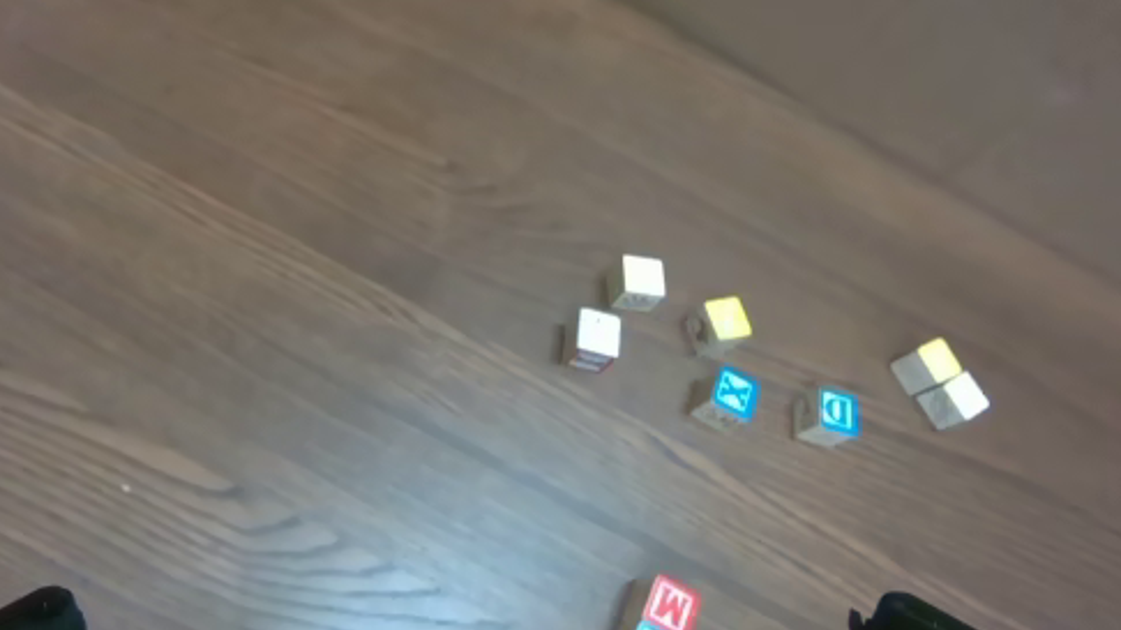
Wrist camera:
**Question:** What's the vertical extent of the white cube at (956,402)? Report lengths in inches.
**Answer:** I'd say 1.2 in.

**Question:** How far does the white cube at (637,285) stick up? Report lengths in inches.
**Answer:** It's 1.2 in tall.

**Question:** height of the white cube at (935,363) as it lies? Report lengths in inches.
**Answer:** Its top is 1.2 in up.

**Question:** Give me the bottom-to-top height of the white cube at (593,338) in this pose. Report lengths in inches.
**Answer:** I'd say 1.2 in.

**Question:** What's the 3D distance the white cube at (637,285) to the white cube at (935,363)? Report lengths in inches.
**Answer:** Around 9.8 in.

